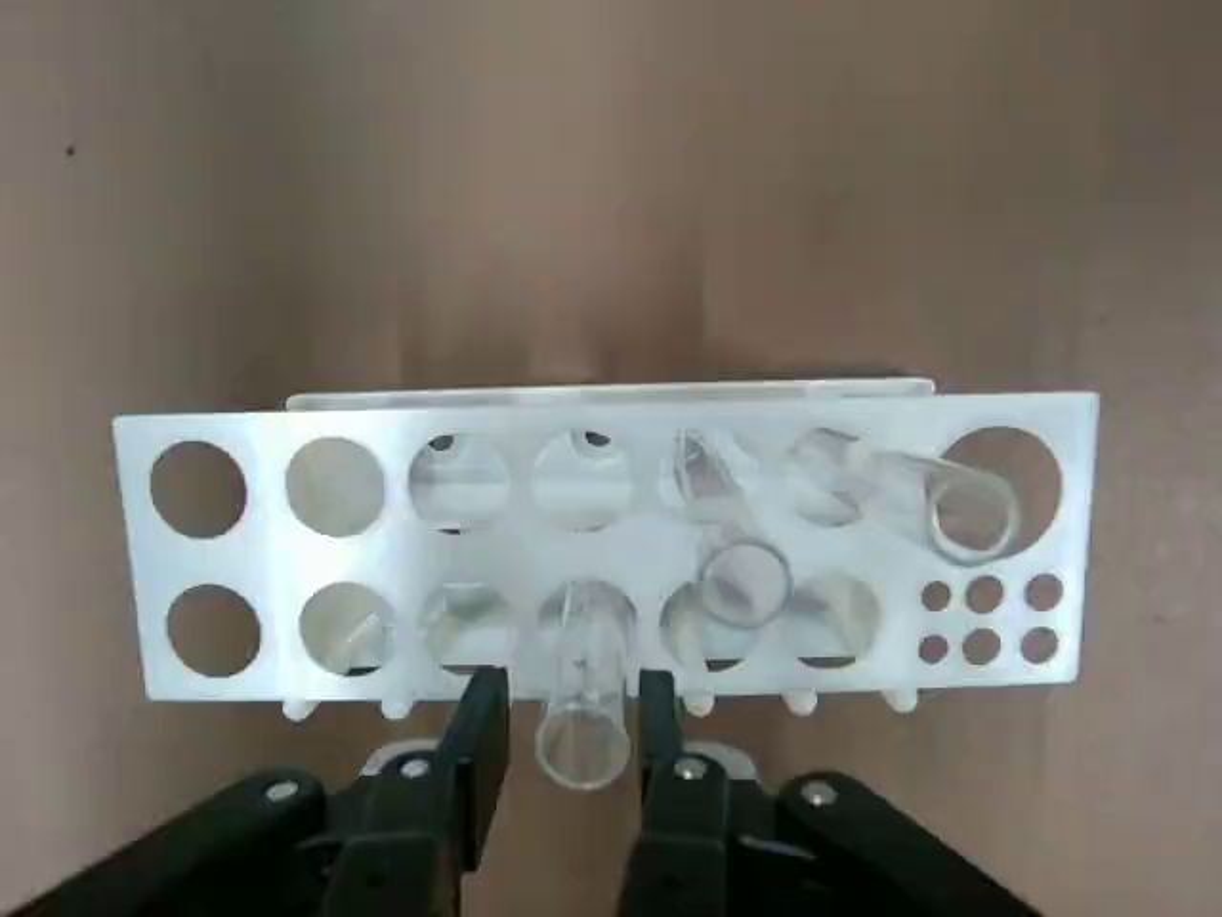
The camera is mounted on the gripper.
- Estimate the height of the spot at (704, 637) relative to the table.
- ~9.5 centimetres
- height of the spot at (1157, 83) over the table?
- ~0.0 centimetres
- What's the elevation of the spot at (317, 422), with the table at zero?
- ~9.6 centimetres
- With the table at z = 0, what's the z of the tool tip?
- ~11.4 centimetres
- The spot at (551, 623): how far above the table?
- ~9.6 centimetres
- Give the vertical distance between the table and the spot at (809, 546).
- ~9.6 centimetres
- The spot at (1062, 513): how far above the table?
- ~9.5 centimetres
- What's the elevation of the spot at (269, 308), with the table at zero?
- ~0.0 centimetres
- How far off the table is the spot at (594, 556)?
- ~9.6 centimetres
